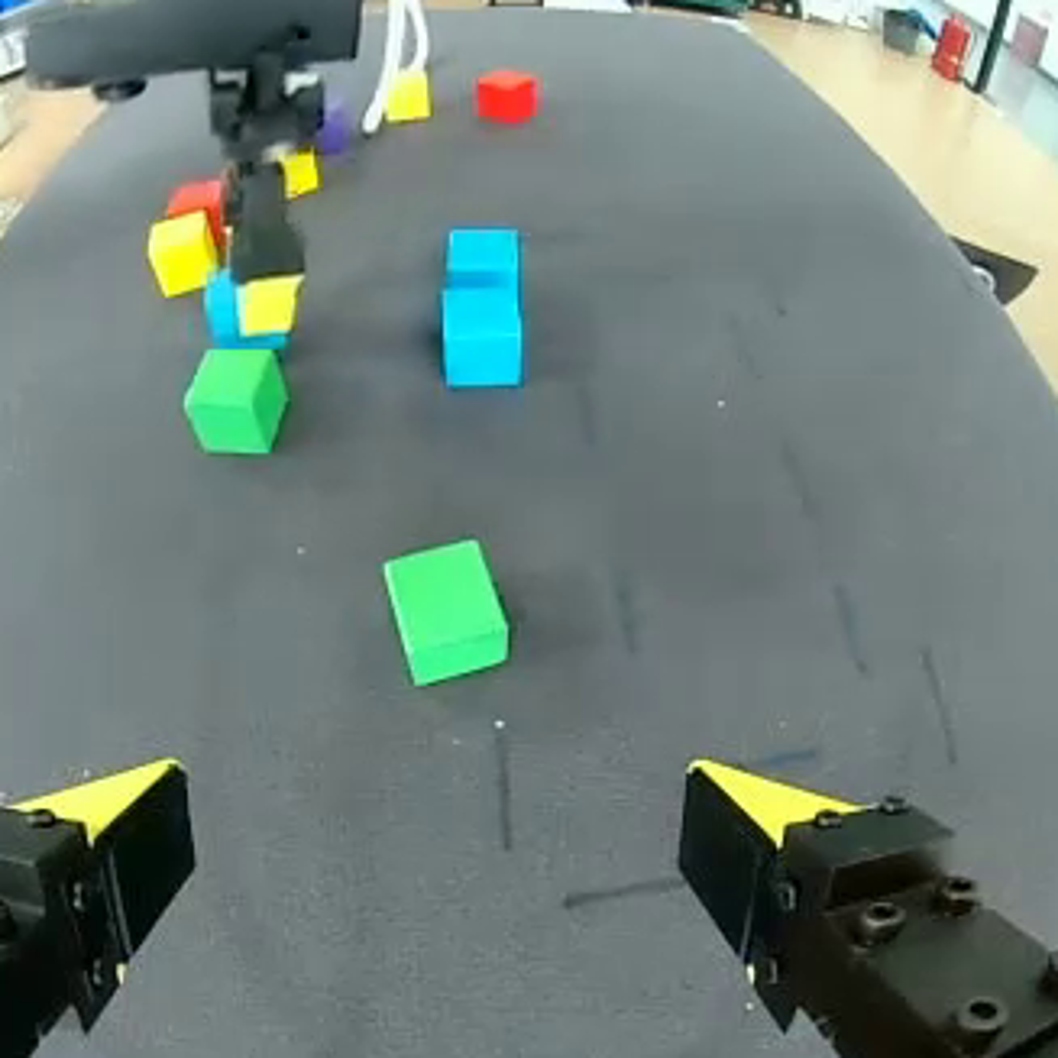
Which would the camera see as farther away: the red cube at [509, 95] or the yellow cube at [186, 250]? Answer: The red cube.
the green cube at [444, 596], width Answer: Around 2.9 cm.
